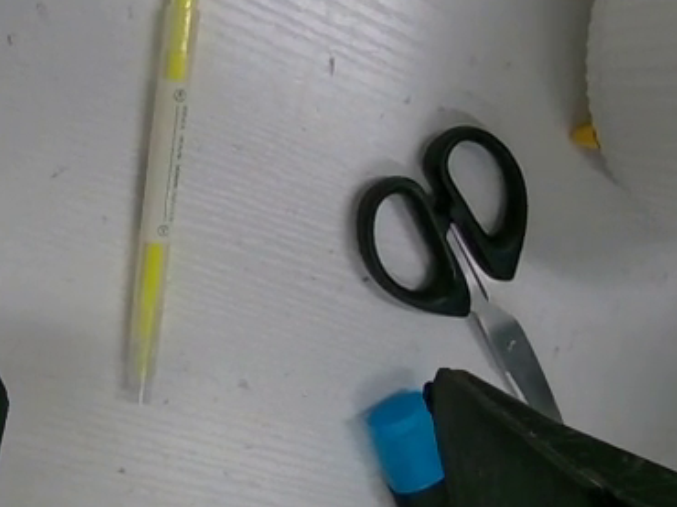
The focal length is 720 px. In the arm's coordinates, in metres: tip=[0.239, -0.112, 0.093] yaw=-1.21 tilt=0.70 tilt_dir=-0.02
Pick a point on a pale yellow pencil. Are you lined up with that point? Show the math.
Pale yellow pencil: pixel (161, 167)
Spot straight below the gripper: (147, 293)
Error right in the image ≈ 0.006 m
Error up in the image ≈ 0.039 m
Image right, in the arm's axes = (cos(yaw), sin(yaw)) = (cos(-1.21), sin(-1.21)) = (0.353, -0.936)
Image up, in the arm's axes = (-sin(yaw), cos(yaw)) = (0.936, 0.353)
Move = error right × image right + error up × image up = 0.006 × (0.353, -0.936) + 0.039 × (0.936, 0.353) = (0.039, 0.008) m
New position = tip + move = (0.239, -0.112) + (0.039, 0.008) = (0.278, -0.104) m
Distance to move = √(0.039² + 0.008²) = 0.040 m
Lined up (within 0.02 m)? 0.040 ≥ 0.02, so no
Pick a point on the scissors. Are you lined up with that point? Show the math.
Scissors: pixel (451, 231)
Spot straight below the gripper: (147, 293)
Error right in the image ≈ 0.106 m
Error up in the image ≈ 0.015 m
Image right, in the arm's axes = (cos(yaw), sin(yaw)) = (cos(-1.21), sin(-1.21)) = (0.353, -0.936)
Image up, in the arm's axes = (-sin(yaw), cos(yaw)) = (0.936, 0.353)
Move = error right × image right + error up × image up = 0.106 × (0.353, -0.936) + 0.015 × (0.936, 0.353) = (0.051, -0.094) m
New position = tip + move = (0.239, -0.112) + (0.051, -0.094) = (0.290, -0.206) m
Distance to move = √(0.051² + (-0.094)²) = 0.107 m
Lined up (within 0.02 m)? 0.107 ≥ 0.02, so no
